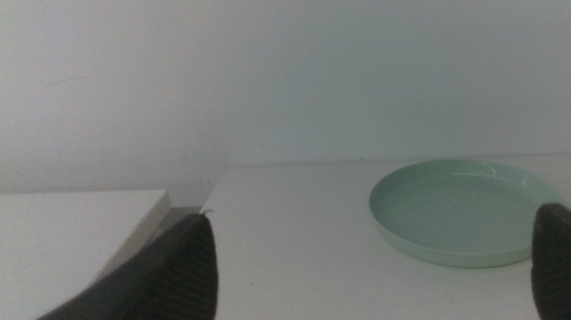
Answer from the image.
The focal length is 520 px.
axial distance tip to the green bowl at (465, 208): 34.8 cm
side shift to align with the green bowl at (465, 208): 10.5 cm right
